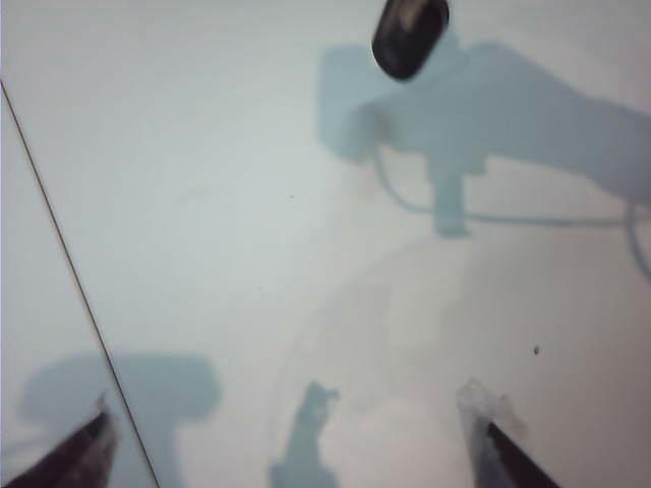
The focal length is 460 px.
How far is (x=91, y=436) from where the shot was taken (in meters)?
0.088

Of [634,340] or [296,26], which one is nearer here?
[634,340]

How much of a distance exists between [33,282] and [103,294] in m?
0.035

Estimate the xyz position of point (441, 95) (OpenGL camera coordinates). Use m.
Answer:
(0.074, 0.103, -0.317)

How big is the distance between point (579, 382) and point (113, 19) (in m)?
0.361

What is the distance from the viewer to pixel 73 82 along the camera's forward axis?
281mm

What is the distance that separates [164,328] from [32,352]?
62 mm

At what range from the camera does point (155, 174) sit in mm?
268

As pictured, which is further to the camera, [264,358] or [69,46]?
[69,46]

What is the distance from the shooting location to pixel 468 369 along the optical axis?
25.5 cm

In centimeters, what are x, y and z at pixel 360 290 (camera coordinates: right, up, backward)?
(1.5, -2.6, -26.1)

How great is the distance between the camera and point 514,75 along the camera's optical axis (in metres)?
0.332

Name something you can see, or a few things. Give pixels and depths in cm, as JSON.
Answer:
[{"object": "fob", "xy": [409, 35], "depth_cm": 21.8}]

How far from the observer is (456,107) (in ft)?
1.034

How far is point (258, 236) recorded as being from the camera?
0.866 feet

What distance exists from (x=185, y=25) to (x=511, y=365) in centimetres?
29.3

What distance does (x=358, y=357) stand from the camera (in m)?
0.249

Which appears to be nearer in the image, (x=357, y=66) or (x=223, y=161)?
(x=223, y=161)
